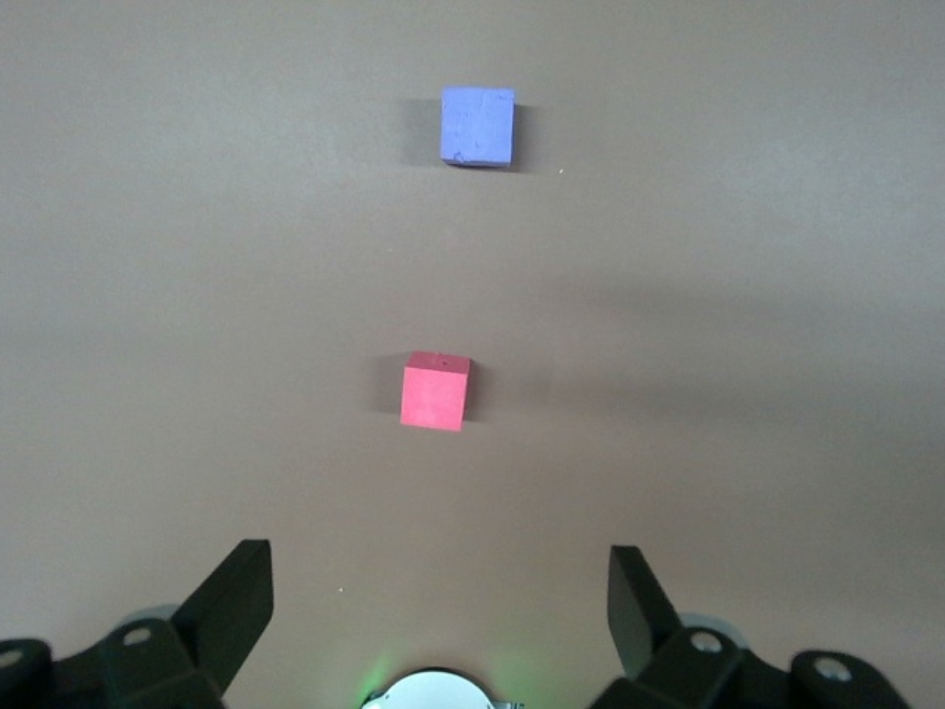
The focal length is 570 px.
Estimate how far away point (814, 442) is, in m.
0.612
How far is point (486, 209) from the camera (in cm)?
56.0
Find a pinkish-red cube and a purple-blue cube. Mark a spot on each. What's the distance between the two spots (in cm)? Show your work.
Pinkish-red cube: at (434, 392), depth ≈ 55.1 cm
Purple-blue cube: at (480, 124), depth ≈ 48.5 cm
Difference in the image plane ≈ 23.5 cm
Depth difference = 55.1 − 48.5 = 6.6 cm
Straight-line distance = √(difference in the image plane² + depth difference²) = √(23.5² + 6.6²) = 24.4 cm
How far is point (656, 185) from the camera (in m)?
0.549
